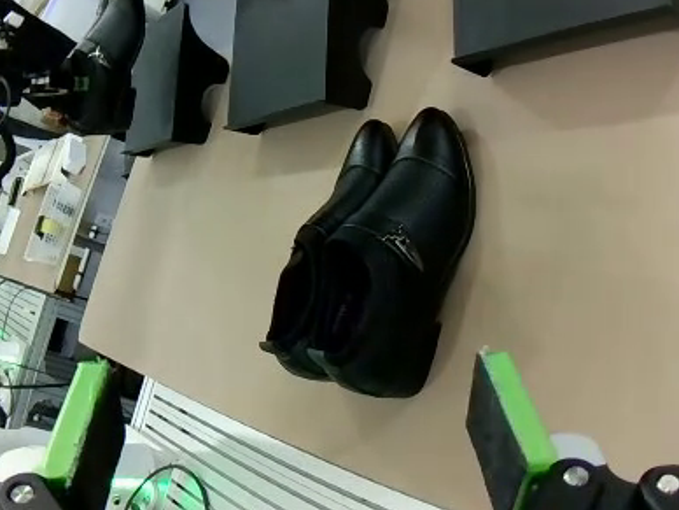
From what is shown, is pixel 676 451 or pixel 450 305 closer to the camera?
pixel 676 451

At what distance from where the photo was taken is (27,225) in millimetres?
2266

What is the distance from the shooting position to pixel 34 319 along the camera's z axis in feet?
6.54

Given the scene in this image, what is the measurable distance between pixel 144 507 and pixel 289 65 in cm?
77.0

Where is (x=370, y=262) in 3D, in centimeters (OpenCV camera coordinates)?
(2.4, 0.6, 50.4)

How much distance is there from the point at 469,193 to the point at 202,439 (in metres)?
0.66

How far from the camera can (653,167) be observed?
43.4cm

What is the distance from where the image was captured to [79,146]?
82.93 inches

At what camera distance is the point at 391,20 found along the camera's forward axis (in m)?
0.74

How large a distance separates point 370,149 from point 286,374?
0.26 metres

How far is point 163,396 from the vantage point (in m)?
1.13

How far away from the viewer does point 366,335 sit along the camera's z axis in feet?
1.62

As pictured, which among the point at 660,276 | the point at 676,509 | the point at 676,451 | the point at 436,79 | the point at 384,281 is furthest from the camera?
the point at 436,79

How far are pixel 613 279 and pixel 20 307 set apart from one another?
2.21 meters

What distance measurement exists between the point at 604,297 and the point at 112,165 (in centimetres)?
190.9

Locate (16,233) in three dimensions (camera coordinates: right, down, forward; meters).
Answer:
(-1.355, -0.072, 2.432)

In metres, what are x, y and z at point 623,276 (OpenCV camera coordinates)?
(0.207, 0.018, 0.431)

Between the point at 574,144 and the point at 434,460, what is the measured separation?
0.28 meters

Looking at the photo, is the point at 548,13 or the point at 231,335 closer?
the point at 548,13

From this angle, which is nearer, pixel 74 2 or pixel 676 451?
pixel 676 451

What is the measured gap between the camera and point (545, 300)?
0.48 m

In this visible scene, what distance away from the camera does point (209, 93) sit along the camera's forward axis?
3.463 feet

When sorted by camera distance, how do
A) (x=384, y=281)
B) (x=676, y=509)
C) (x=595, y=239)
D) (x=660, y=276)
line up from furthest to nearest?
(x=384, y=281), (x=595, y=239), (x=660, y=276), (x=676, y=509)
